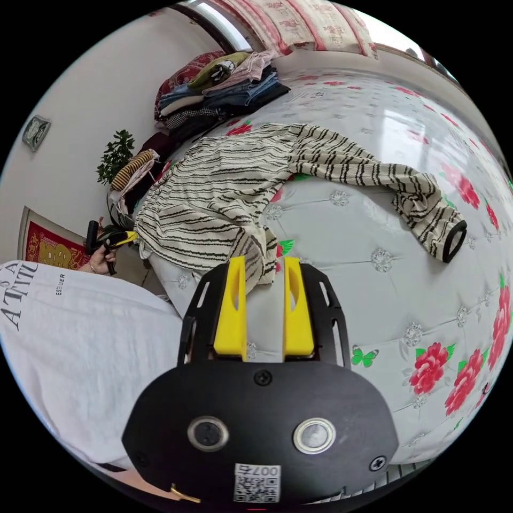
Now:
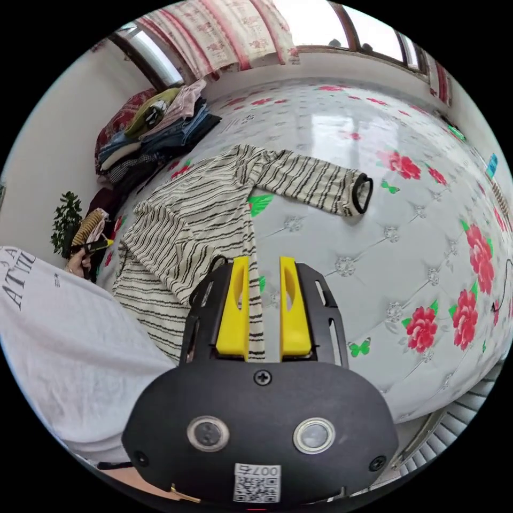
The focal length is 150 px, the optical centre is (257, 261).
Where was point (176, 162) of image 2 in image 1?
[236, 120]
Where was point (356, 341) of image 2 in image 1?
[362, 348]
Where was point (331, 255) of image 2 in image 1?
[370, 242]
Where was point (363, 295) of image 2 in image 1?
[389, 300]
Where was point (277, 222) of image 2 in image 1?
[322, 193]
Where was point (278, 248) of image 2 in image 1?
[315, 219]
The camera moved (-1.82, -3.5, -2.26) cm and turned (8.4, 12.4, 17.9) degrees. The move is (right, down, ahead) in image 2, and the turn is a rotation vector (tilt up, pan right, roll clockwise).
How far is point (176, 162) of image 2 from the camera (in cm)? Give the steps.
Same point in image 1: (236, 120)
Lens distortion: too large to triangulate
Depth ≈ 74.9 cm
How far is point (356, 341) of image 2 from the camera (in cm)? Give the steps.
Same point in image 1: (362, 348)
Lens distortion: too large to triangulate
Depth ≈ 21.8 cm
